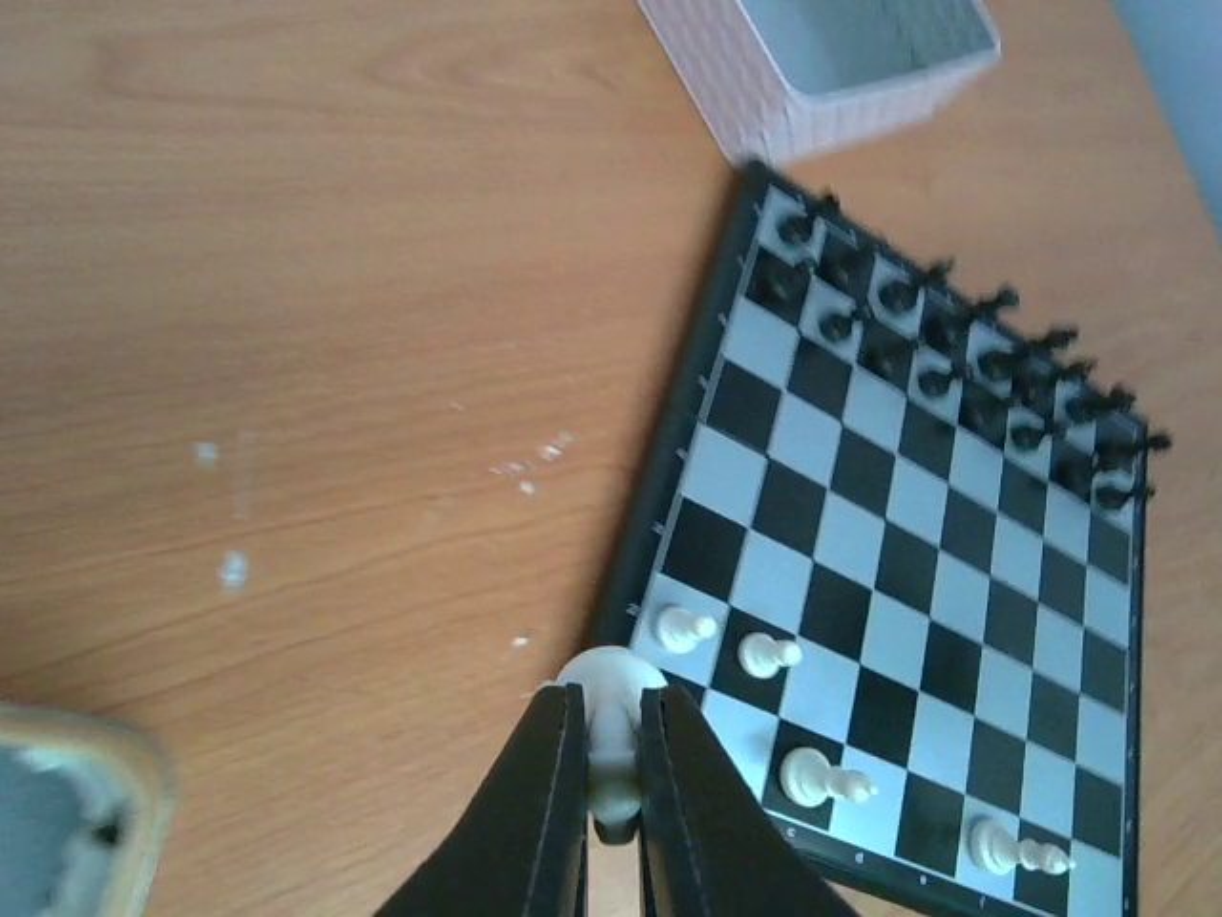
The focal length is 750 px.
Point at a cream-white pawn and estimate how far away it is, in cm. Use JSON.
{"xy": [812, 782], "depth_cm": 25.8}
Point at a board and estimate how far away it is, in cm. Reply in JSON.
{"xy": [842, 511], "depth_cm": 31.0}
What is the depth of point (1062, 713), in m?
0.332
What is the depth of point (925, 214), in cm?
40.9
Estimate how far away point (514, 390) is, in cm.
28.2
